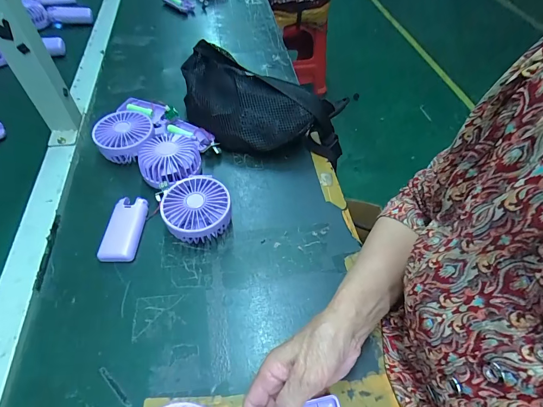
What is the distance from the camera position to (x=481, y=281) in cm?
22.5

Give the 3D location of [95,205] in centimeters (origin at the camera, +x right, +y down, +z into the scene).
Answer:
(-24.3, 0.3, 43.1)

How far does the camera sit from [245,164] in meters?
0.501

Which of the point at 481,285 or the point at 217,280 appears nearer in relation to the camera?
the point at 481,285

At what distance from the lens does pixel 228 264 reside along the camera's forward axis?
1.286ft

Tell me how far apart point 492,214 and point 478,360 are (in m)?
0.101

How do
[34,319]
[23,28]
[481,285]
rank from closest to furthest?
1. [481,285]
2. [34,319]
3. [23,28]

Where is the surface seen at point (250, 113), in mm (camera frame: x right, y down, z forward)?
(-32, -137, 475)

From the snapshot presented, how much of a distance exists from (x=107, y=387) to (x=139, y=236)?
16.9cm

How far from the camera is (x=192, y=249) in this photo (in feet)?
1.325

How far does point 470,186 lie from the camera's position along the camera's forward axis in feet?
0.863

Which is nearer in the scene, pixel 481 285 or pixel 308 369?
pixel 481 285

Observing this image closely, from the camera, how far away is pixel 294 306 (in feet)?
1.190

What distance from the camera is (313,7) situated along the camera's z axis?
1528 mm

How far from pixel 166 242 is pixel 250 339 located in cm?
16.5

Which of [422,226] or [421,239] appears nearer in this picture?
[421,239]

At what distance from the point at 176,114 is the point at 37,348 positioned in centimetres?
38.2

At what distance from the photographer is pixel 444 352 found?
0.792 ft

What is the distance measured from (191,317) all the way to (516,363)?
11.48 inches

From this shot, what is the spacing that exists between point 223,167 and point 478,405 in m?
0.410

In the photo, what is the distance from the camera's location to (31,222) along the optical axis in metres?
0.413

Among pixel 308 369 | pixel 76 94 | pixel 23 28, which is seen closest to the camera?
pixel 308 369

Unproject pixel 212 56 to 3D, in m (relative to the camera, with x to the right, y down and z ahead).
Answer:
(-0.102, -0.252, 0.536)
